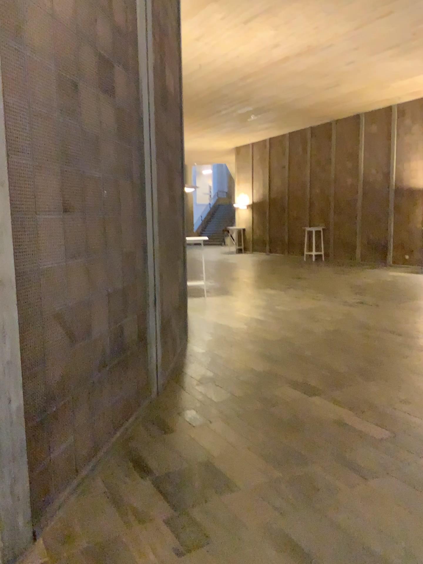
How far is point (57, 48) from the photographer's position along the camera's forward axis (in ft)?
7.91

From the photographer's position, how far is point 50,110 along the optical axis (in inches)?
93.2

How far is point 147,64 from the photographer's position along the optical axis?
373 centimetres

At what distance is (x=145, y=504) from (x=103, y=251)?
4.97 ft

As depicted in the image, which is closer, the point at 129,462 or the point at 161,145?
the point at 129,462

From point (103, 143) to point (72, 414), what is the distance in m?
1.68

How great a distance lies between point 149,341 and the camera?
393 centimetres

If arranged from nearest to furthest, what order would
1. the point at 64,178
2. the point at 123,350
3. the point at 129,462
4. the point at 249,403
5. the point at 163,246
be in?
the point at 64,178
the point at 129,462
the point at 123,350
the point at 249,403
the point at 163,246

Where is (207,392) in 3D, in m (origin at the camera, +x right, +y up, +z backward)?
(-0.03, -1.05, -4.21)

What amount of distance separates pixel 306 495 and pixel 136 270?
1947 mm

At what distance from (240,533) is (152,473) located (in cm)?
75

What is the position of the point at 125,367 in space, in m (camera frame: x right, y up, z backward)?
(-0.62, -0.67, -3.42)

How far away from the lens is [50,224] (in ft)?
7.82

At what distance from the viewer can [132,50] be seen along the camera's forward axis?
3.43 m

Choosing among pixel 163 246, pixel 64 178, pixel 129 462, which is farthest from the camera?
pixel 163 246

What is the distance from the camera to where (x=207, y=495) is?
261 centimetres

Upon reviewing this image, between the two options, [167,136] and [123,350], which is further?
[167,136]

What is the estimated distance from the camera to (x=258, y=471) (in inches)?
112

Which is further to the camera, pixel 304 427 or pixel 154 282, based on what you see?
pixel 154 282

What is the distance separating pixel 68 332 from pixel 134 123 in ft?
5.73

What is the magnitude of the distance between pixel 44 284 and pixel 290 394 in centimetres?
257

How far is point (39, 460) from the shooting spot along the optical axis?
7.68 feet

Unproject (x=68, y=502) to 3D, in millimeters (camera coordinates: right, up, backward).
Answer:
(-776, -1236, -2553)
